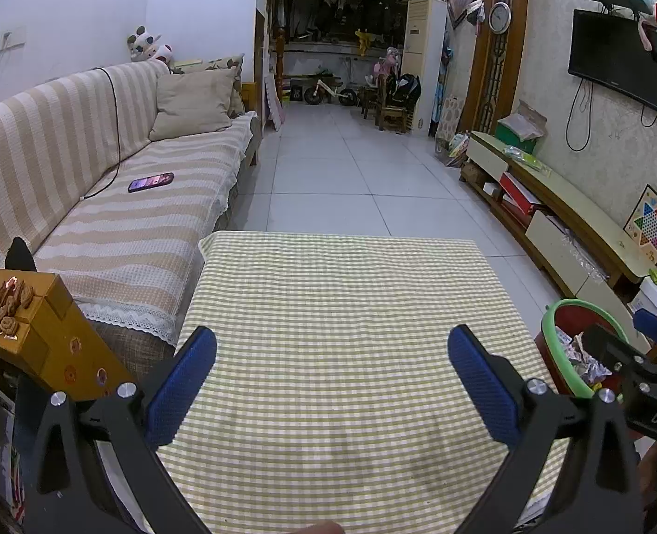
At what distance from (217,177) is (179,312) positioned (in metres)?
0.532

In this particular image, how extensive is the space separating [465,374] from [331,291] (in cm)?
34.6

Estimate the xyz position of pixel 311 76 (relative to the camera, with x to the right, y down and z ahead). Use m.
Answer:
(-0.278, -2.931, 3.726)

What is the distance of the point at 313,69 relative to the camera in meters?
3.753

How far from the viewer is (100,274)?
47.0 centimetres

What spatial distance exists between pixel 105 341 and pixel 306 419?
1.242 ft

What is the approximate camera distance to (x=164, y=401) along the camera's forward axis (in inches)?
2.70

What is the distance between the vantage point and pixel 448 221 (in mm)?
1501

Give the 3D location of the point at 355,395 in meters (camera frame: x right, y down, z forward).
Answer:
(0.031, 0.151, 0.312)

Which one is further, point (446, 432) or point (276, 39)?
point (276, 39)

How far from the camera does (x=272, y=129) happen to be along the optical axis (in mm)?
2639

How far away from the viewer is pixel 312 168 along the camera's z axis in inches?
74.17

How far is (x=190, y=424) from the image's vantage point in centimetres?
25.7

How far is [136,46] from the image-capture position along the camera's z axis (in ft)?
3.515

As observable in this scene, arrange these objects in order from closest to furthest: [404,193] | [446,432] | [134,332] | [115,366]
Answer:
[446,432] → [115,366] → [134,332] → [404,193]

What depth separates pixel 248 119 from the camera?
1.435 m

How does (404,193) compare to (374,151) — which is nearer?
(404,193)

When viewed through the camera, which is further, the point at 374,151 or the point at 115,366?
the point at 374,151

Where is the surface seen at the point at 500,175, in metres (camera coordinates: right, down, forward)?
(1.063, -0.549, 1.468)

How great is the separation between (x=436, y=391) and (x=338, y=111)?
3.891m

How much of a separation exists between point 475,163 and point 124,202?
2066 mm

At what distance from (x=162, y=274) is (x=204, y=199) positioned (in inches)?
12.32

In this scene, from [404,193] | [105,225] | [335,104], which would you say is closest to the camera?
[105,225]
